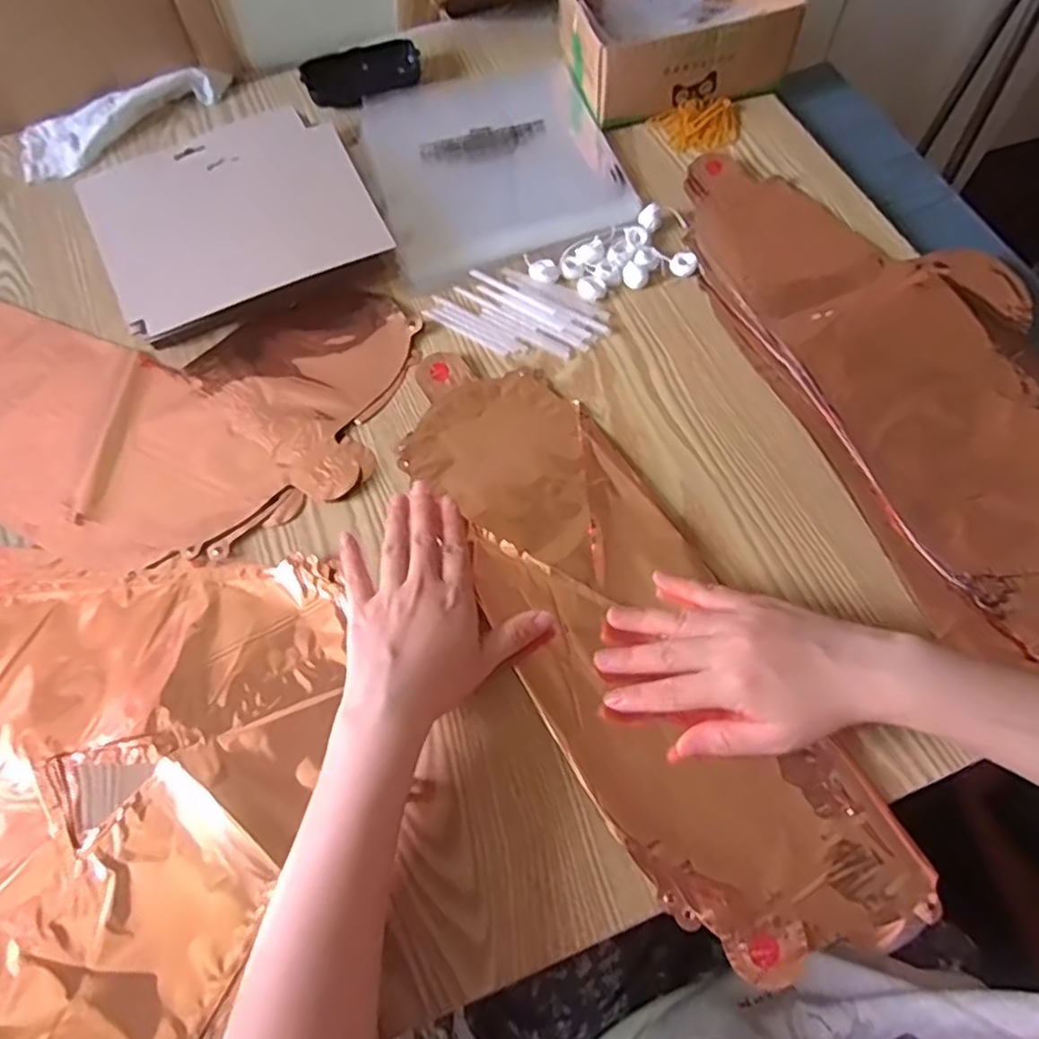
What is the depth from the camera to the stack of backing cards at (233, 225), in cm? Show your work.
Edges: (105, 268), (357, 171)
Real size across the view ~ 22.0 cm
Apparent size = sqrt((357 - 105)**2 + (268 - 171)**2) = 270 px
Focal length ~ 670 px
Distance = focal length * real size / apparent size = 670 * 22.0 / 270 = 54.6 cm
